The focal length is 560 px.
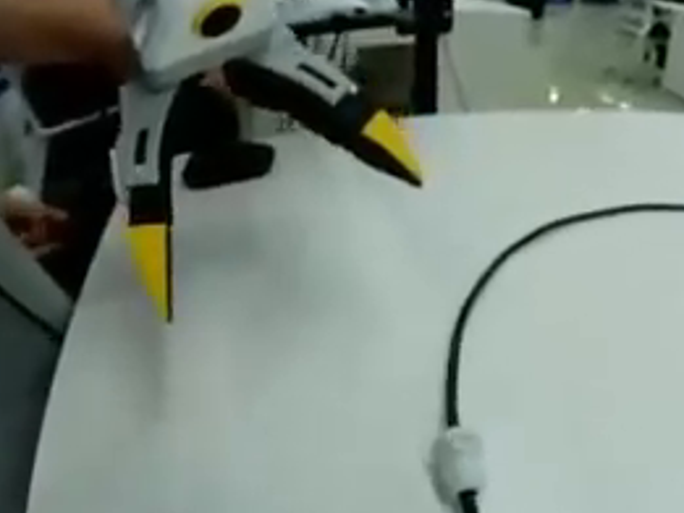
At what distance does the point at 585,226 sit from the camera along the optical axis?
43.5cm

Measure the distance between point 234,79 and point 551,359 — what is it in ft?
0.842

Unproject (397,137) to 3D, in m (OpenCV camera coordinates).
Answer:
(0.030, -0.071, 0.323)

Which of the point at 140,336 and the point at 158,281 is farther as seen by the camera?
the point at 140,336

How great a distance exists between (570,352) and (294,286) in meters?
0.192

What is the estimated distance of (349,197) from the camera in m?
0.511

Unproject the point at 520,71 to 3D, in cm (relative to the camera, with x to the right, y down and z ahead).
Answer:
(67.9, -77.3, 208.9)

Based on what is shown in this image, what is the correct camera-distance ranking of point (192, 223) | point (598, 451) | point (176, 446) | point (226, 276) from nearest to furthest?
point (598, 451) < point (176, 446) < point (226, 276) < point (192, 223)

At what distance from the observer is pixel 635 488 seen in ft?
0.711

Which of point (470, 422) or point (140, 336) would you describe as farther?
point (140, 336)

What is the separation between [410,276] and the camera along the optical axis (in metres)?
0.389

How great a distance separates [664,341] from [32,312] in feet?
1.445

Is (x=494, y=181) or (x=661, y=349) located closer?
(x=661, y=349)

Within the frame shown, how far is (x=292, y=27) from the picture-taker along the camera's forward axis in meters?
0.654

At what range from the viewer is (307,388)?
301 millimetres

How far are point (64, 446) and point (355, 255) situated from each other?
0.805 feet

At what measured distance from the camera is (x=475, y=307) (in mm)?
351

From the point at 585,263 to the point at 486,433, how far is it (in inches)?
7.47

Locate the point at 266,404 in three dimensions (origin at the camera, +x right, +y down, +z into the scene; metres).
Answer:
(-0.043, 0.079, 0.295)

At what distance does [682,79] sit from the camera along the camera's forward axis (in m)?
3.700

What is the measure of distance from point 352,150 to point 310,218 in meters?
0.160

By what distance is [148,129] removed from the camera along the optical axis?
0.937 feet

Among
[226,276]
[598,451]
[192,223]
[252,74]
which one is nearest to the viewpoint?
[598,451]
